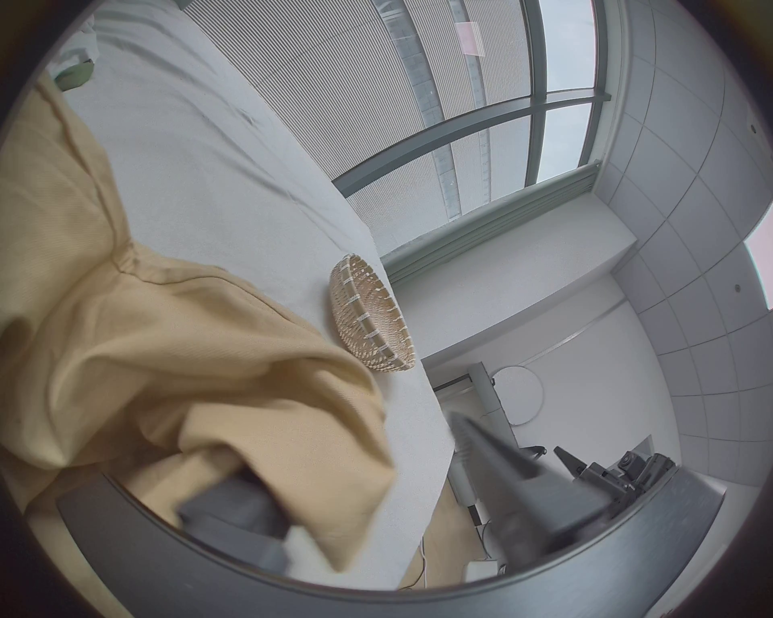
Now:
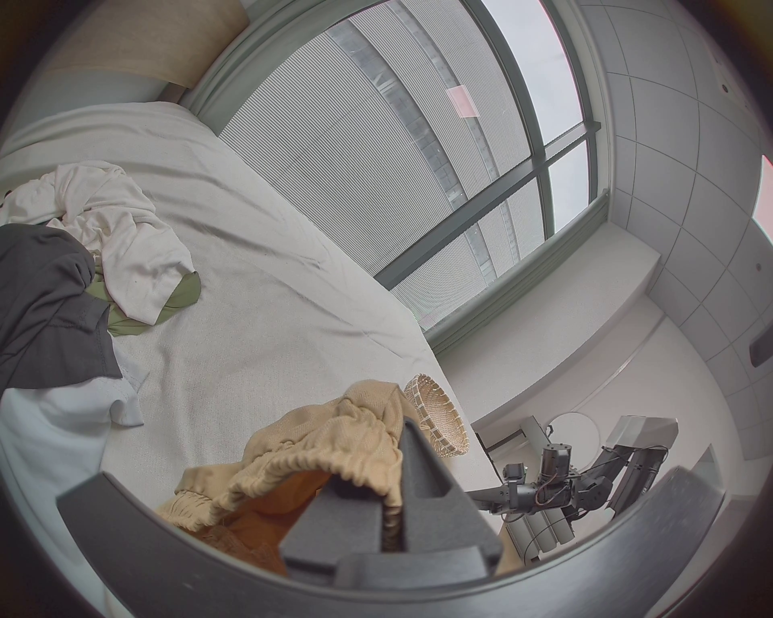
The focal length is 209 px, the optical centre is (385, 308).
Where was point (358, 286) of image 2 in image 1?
[302, 167]
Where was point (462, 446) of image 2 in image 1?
[407, 361]
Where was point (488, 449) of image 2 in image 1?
[434, 388]
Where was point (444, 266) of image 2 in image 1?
[411, 183]
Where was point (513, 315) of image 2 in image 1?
[476, 256]
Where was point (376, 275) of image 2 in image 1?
[333, 179]
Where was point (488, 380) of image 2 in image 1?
[441, 317]
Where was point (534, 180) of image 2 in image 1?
[527, 118]
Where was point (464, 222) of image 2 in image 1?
[442, 136]
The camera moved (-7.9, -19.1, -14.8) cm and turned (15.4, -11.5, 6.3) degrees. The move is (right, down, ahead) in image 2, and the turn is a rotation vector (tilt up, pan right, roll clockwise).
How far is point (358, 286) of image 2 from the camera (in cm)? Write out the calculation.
In image 1: (302, 167)
Lens distortion: too large to triangulate
Depth by eye ≈ 96.4 cm
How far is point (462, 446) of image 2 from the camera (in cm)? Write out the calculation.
In image 1: (407, 361)
Lens distortion: too large to triangulate
Depth by eye ≈ 53.7 cm
